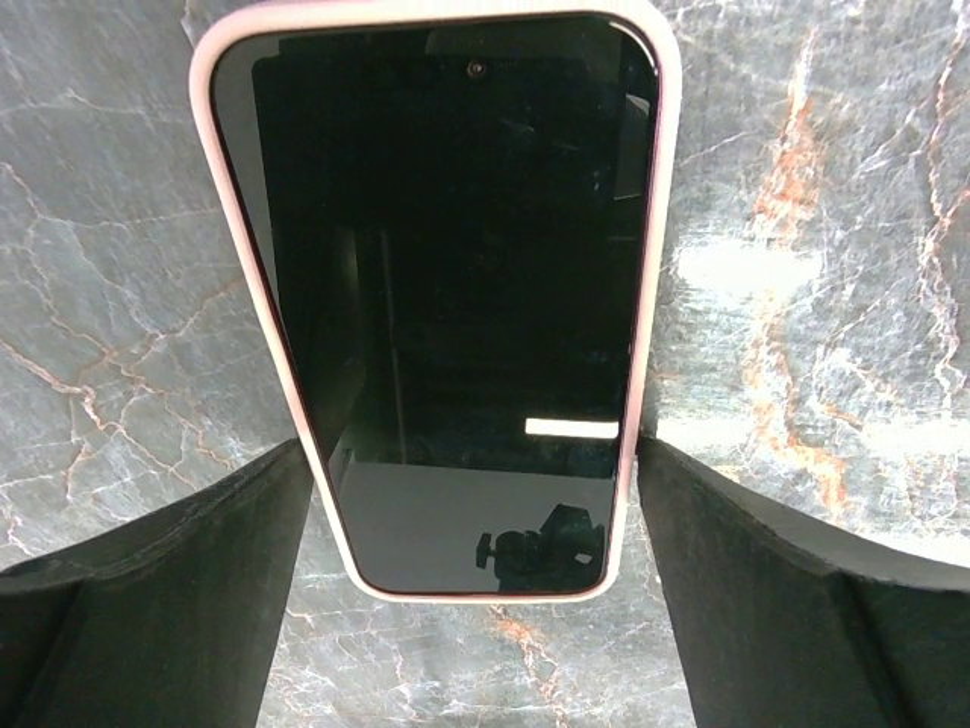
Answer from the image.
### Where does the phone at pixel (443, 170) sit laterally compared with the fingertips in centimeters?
0.5 cm left

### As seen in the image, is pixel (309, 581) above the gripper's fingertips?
no

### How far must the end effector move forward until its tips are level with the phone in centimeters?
0.7 cm

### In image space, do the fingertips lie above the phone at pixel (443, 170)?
no

